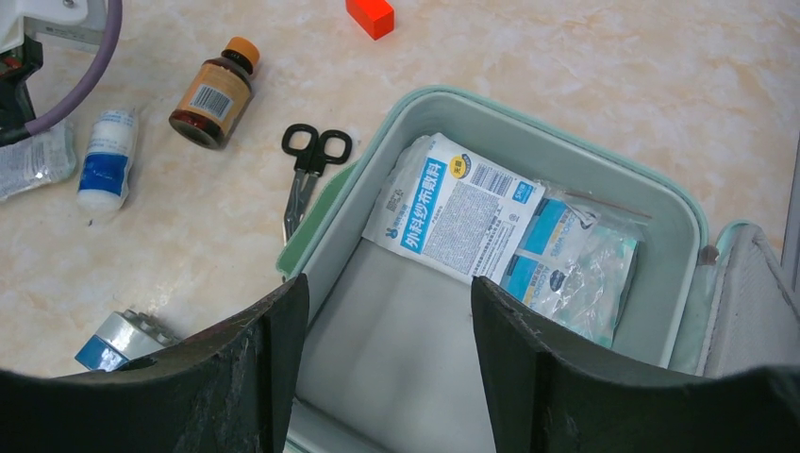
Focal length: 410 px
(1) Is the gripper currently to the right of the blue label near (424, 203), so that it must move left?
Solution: no
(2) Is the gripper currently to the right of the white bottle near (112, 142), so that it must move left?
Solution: yes
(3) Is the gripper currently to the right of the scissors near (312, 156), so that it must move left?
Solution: yes
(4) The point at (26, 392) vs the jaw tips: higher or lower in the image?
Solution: lower
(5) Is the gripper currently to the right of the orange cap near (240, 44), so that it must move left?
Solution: yes
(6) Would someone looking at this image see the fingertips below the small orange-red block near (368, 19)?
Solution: yes
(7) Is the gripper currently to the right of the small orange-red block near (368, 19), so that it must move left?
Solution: yes
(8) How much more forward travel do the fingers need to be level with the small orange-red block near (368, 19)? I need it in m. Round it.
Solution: 0.33 meters
